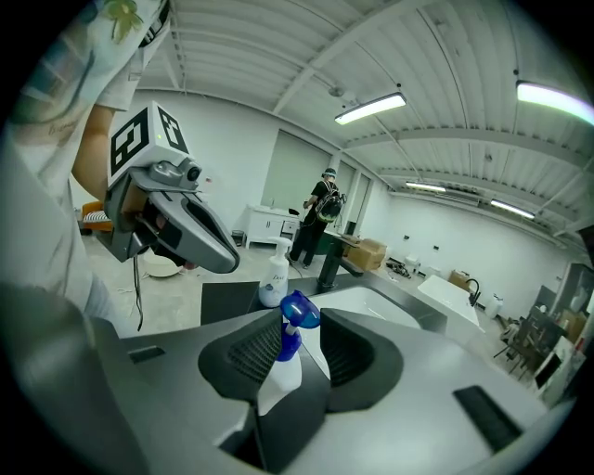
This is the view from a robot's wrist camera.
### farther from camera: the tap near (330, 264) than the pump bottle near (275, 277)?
yes

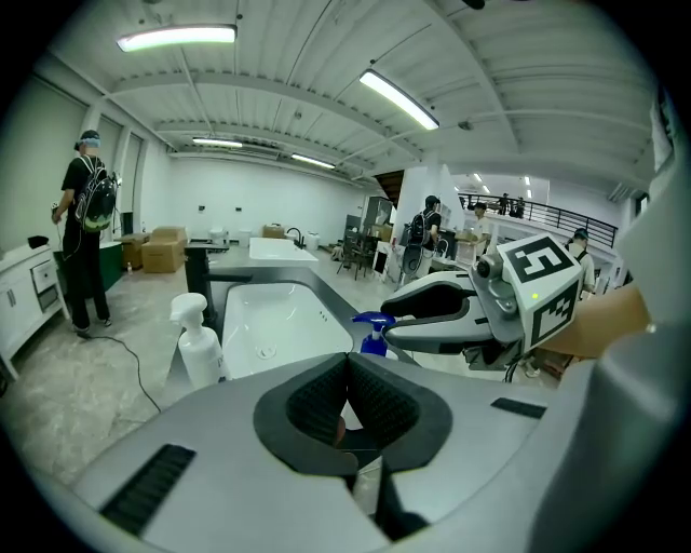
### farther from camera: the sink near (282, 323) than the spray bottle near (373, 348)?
yes

